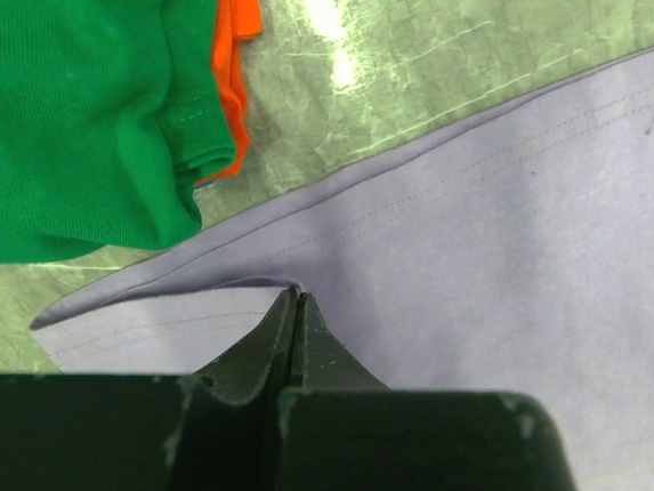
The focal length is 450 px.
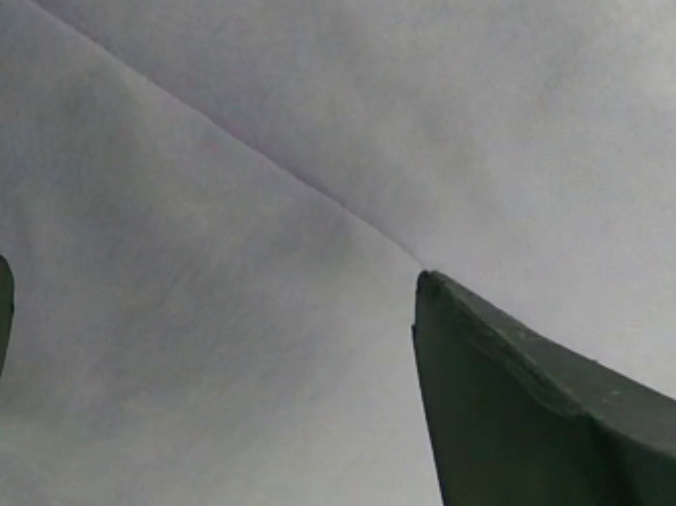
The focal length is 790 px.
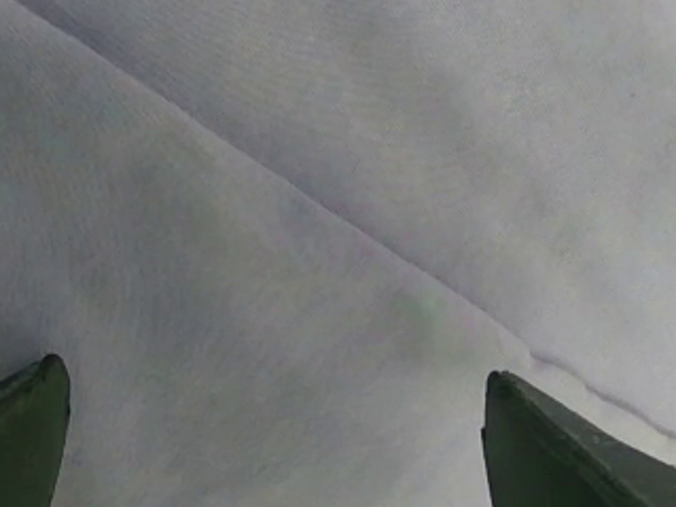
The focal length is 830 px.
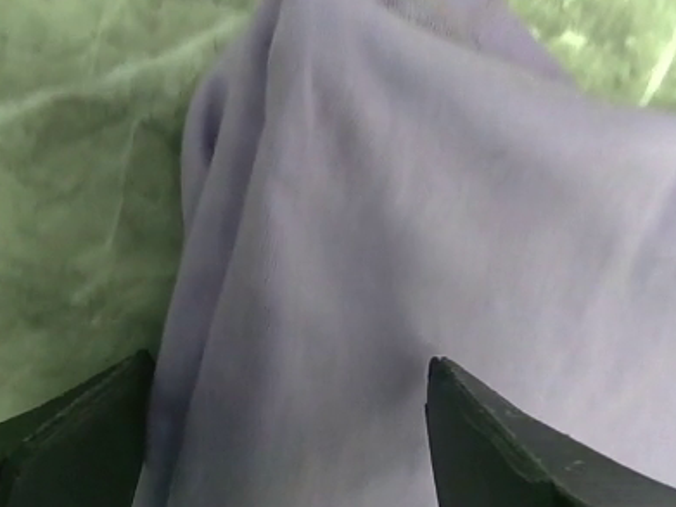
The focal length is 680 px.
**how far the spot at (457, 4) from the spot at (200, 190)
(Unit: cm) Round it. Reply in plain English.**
Roughly 7 centimeters in a straight line.

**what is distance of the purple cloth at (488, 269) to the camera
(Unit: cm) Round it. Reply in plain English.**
I'd estimate 17 centimeters.

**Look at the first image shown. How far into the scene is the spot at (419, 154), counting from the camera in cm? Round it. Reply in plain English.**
I'd say 17 centimeters.

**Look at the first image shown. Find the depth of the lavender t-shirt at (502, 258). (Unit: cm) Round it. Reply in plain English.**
The lavender t-shirt at (502, 258) sits about 19 centimeters away.

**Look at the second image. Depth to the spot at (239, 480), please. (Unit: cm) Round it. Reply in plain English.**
The depth is 23 centimeters.

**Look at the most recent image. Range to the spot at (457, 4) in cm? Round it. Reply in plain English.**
Its depth is about 15 centimeters.

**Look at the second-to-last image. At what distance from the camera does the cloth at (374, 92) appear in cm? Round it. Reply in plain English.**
Approximately 16 centimeters.

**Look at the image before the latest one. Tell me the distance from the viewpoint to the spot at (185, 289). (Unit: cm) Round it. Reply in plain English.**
Roughly 16 centimeters.

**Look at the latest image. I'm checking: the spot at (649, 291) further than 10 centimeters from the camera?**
yes

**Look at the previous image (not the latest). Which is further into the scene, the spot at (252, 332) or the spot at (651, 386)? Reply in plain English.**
That would be the spot at (651, 386).

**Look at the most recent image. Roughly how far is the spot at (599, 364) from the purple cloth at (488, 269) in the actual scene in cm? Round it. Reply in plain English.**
About 6 centimeters apart.

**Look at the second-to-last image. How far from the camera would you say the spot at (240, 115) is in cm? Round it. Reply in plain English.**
Its depth is about 15 centimeters.

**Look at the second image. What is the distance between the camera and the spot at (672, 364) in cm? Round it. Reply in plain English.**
The depth is 30 centimeters.

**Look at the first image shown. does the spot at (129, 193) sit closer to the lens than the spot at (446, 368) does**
yes

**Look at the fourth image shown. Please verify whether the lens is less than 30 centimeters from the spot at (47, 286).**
yes

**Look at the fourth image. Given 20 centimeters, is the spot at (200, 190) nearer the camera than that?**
yes

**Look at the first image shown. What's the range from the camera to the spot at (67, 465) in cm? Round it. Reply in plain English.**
Its depth is about 3 centimeters.

